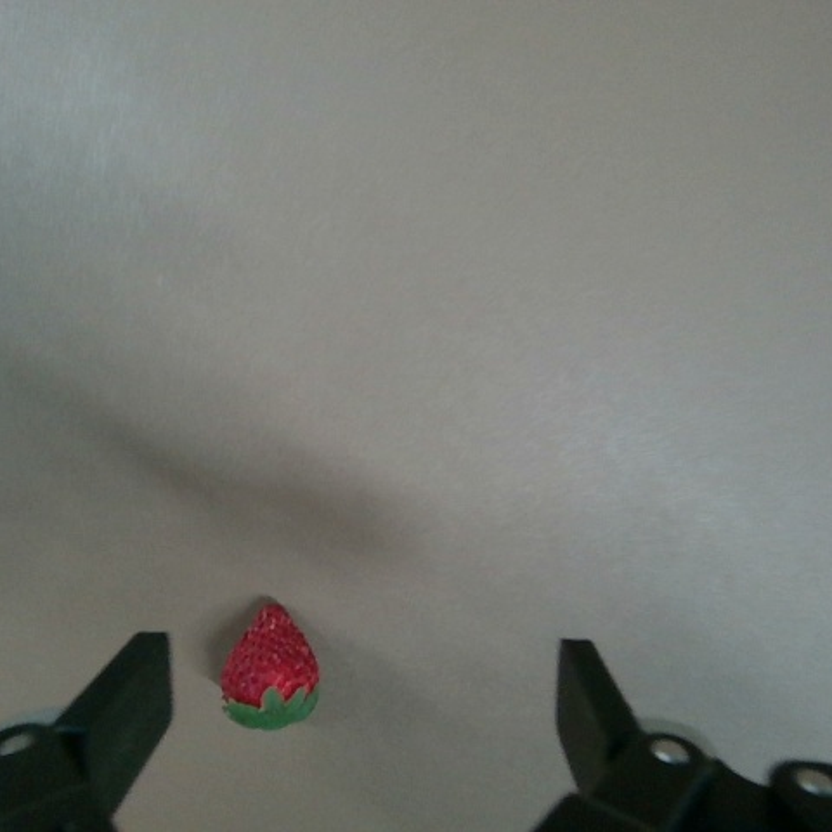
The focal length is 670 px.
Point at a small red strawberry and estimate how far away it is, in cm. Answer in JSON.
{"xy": [269, 676], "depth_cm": 20.0}
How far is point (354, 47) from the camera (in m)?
0.21
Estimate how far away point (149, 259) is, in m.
0.21
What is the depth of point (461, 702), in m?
0.23
